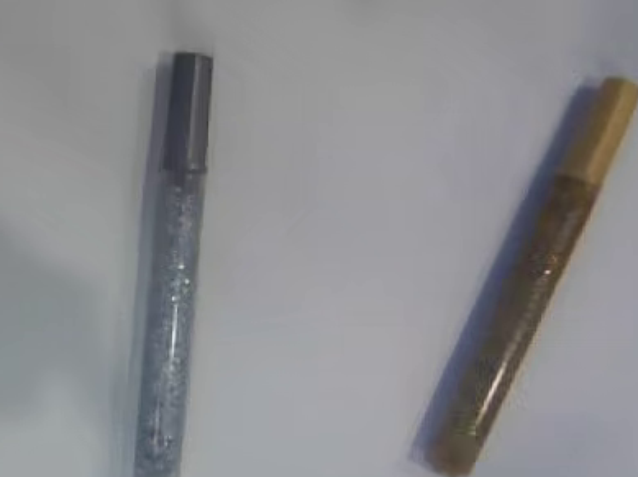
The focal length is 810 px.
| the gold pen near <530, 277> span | 12.6 centimeters |
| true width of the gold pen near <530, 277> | 1.3 centimeters |
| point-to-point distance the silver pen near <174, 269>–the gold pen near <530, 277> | 10.6 centimeters |
